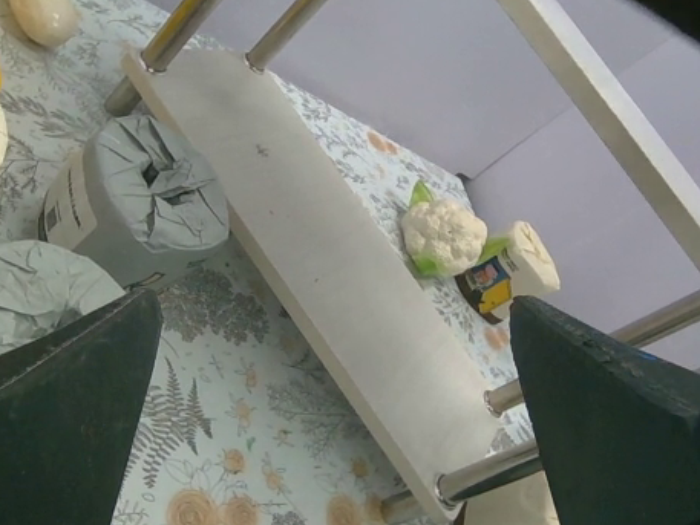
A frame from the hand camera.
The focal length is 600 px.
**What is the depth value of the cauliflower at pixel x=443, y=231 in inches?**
31.8 inches.

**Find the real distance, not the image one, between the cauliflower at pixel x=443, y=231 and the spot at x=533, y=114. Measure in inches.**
They're about 15.9 inches apart.

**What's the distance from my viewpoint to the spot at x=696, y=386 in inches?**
It's roughly 3.5 inches from the lens.

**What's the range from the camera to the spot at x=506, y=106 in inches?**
41.0 inches.

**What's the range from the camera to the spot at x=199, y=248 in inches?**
I'd estimate 15.6 inches.

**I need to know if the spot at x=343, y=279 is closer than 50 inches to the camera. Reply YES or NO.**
YES.

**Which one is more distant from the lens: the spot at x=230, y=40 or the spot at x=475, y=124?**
The spot at x=475, y=124 is the more distant one.

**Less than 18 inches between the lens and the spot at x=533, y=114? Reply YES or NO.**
NO.

